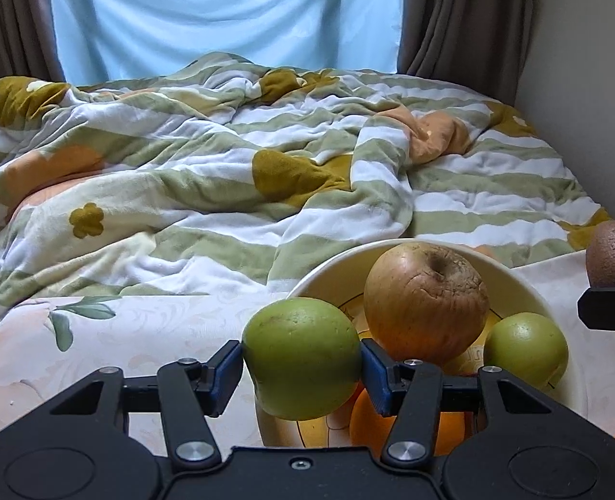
The distance from the camera to the spot at column 432, row 224 is 569 millimeters.
From the spot at column 173, row 211 to the spot at column 432, row 224 it is 425 millimeters.
From where the picture was taken, the spot at column 573, row 305 is about 239 millimeters away.
The nearer to the camera, of the spot at column 173, row 211 and the spot at column 510, row 102, is the spot at column 173, row 211.
